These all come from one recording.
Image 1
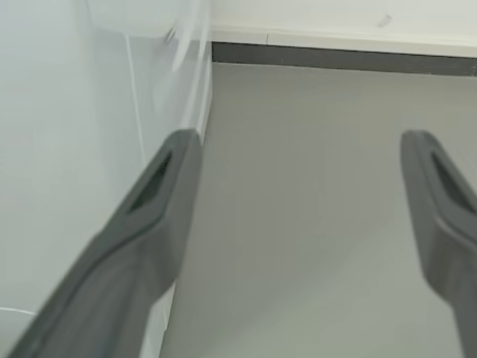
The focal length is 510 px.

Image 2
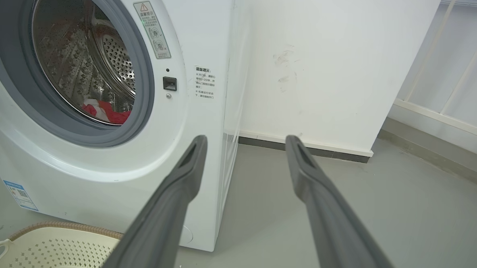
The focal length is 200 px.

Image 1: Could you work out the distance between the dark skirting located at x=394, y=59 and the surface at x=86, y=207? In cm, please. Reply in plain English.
The dark skirting located at x=394, y=59 and the surface at x=86, y=207 sit about 72.3 centimetres from each other.

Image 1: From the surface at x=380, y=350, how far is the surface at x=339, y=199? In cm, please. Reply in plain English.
The surface at x=380, y=350 and the surface at x=339, y=199 are 21.8 centimetres apart.

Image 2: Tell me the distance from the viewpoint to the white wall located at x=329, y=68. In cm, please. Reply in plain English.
The camera depth at the white wall located at x=329, y=68 is 82.9 centimetres.

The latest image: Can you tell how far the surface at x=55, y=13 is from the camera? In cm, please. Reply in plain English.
Relative to the camera, the surface at x=55, y=13 sits at a depth of 52.0 centimetres.

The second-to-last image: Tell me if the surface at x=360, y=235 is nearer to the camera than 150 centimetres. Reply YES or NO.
YES

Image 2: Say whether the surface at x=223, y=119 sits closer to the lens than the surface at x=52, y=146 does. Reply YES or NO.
YES

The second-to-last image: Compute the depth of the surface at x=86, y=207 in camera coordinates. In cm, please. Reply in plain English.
The surface at x=86, y=207 appears at a camera distance of 34.9 centimetres.

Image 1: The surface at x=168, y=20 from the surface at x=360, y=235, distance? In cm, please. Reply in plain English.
The distance of the surface at x=168, y=20 from the surface at x=360, y=235 is about 37.6 centimetres.

